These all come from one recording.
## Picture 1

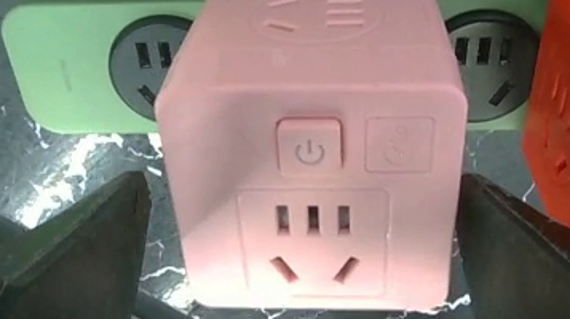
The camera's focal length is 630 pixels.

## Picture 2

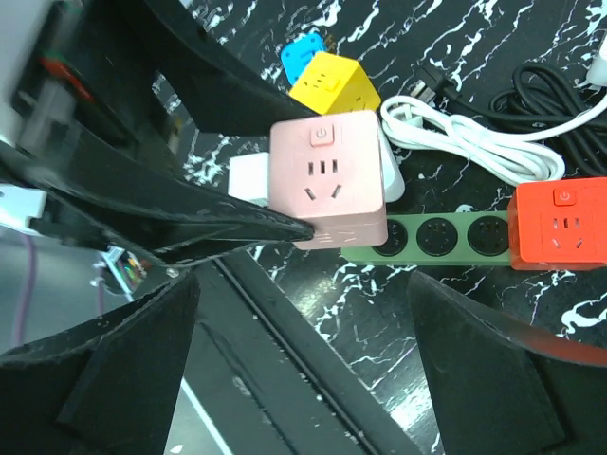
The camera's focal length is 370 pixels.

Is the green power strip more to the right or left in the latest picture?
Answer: right
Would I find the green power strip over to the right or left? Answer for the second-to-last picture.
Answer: left
